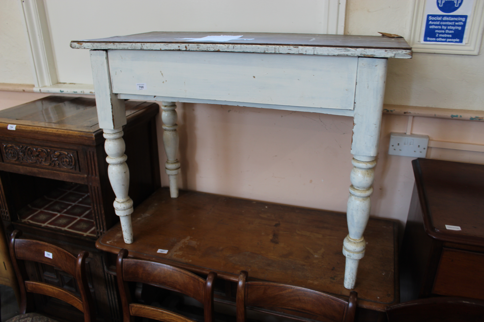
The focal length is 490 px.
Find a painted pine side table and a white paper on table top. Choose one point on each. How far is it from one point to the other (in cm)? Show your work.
Painted pine side table: at (247, 85), depth ~ 152.3 cm
White paper on table top: at (217, 38), depth ~ 164.5 cm
Difference across the image ~ 20.2 cm
Depth difference = 164.5 - 152.3 = 12.2 cm
Total distance = sqrt(difference across the image**2 + depth difference**2) = sqrt(20.2**2 + 12.2**2) = 23.6 cm
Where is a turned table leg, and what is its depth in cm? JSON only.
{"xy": [364, 159], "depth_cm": 148.4}
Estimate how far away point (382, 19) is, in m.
1.845
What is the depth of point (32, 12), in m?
2.329
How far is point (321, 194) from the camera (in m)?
2.166
